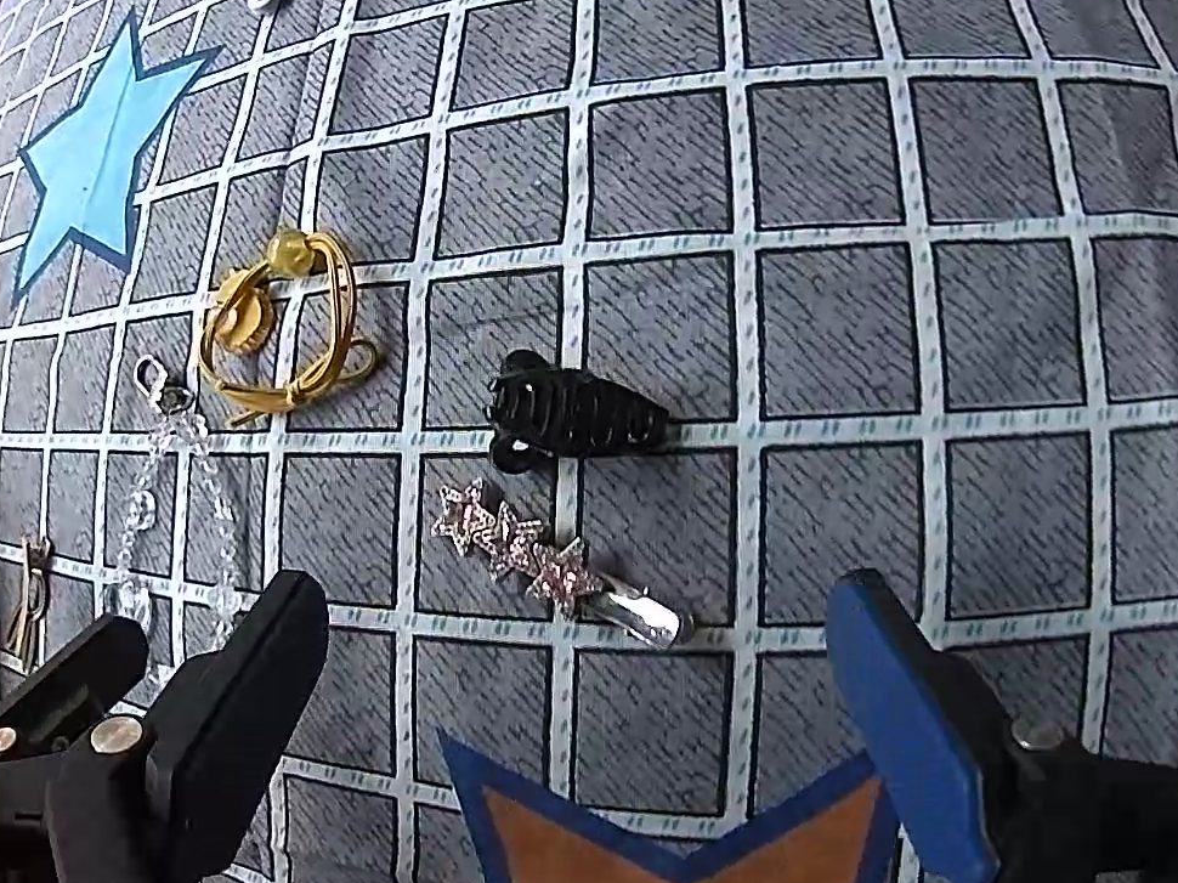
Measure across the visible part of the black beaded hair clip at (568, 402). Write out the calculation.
Real size ≈ 3.1 cm
Edge pixels: (489, 417), (636, 391)
Size in pixels = √((636 − 489)² + (417 − 391)²) = 149 px
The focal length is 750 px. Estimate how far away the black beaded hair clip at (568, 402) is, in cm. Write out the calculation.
Depth = focal length × real size / size in pixels = 750 × 3.1 / 149 = 15.6 cm
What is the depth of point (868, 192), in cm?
15.6
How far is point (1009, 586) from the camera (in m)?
0.131
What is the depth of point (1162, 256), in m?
0.130
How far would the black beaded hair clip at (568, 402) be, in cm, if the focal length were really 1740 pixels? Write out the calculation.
Depth = focal length × real size / size in pixels = 1740 × 3.1 / 149 = 36.2 cm
